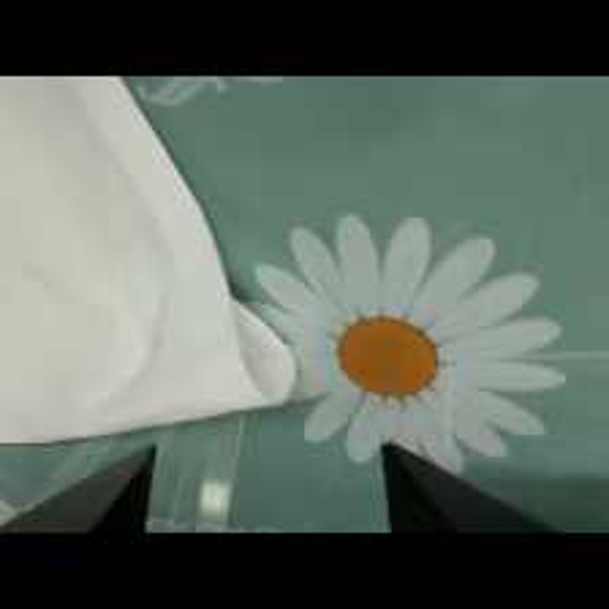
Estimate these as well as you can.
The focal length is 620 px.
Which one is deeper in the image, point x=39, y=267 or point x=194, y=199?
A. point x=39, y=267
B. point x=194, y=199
A
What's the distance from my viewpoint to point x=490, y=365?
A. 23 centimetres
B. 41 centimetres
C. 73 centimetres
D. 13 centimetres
A
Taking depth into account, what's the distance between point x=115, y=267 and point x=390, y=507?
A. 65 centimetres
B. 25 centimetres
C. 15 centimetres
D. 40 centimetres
C
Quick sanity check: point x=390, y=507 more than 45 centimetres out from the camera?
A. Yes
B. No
B
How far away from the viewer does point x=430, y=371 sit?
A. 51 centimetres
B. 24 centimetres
B
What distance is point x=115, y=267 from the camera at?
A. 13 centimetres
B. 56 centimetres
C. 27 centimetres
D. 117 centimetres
C
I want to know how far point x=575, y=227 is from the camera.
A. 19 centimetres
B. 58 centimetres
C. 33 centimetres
A
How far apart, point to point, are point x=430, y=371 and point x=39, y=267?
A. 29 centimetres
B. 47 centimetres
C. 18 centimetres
C
